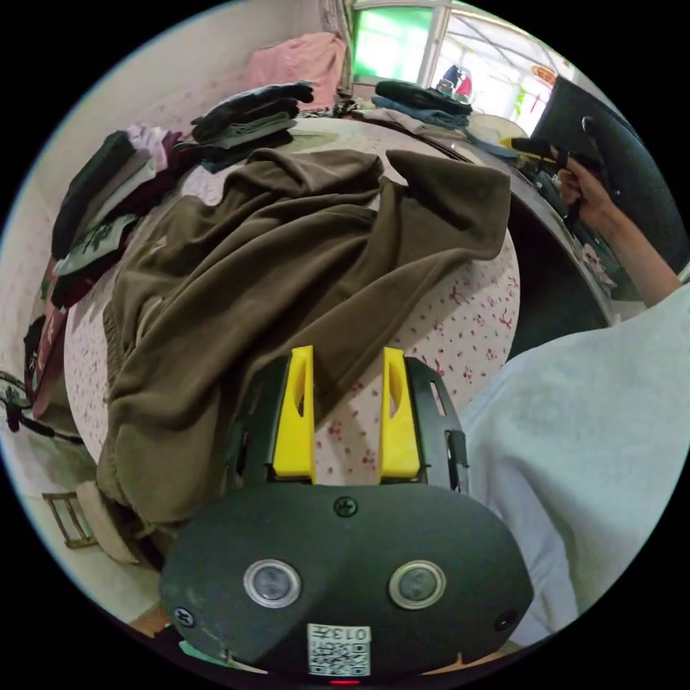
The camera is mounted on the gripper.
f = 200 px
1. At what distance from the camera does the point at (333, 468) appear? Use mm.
185 millimetres
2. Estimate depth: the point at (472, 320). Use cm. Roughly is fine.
24 centimetres
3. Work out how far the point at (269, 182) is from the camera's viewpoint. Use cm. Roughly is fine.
25 centimetres
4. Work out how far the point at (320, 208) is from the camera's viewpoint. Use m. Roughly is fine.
0.25 metres
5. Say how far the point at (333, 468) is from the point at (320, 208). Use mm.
332 millimetres
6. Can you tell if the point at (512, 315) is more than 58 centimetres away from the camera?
nope
